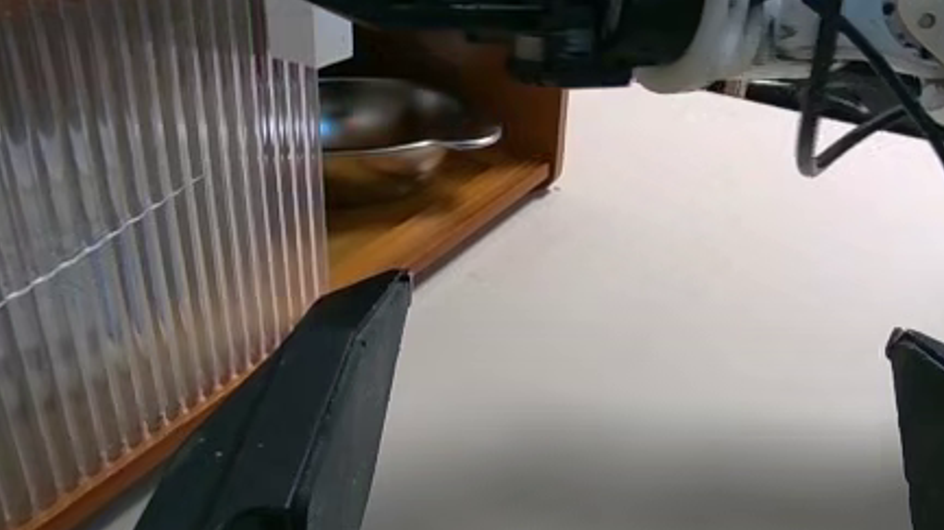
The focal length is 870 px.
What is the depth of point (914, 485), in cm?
10.2
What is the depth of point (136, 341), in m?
0.262
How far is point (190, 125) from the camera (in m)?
0.254
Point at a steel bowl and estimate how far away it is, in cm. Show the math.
Pixel: (391, 131)
Endpoints: (409, 81), (409, 193)
Apparent span = 193 - 81 = 112 px
Physical span ≈ 6.4 cm
Depth = focal length × physical span / apparent span = 870 × 6.4 / 112 = 49.7 cm
